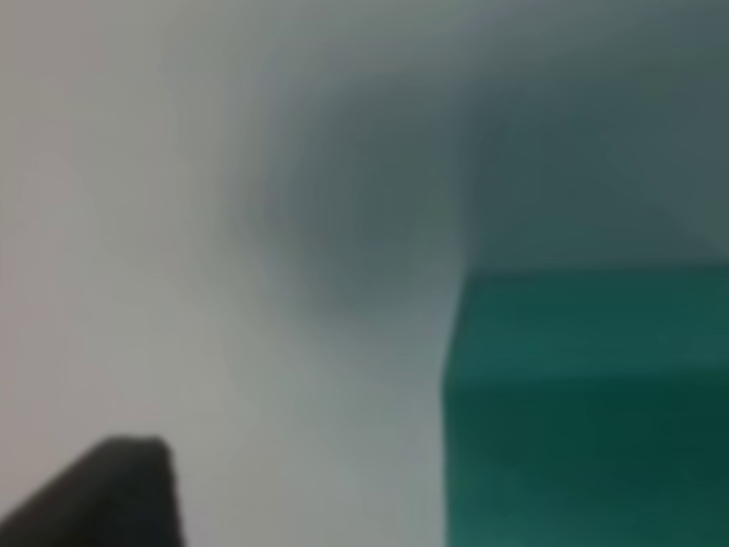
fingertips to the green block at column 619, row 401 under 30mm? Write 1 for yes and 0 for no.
1
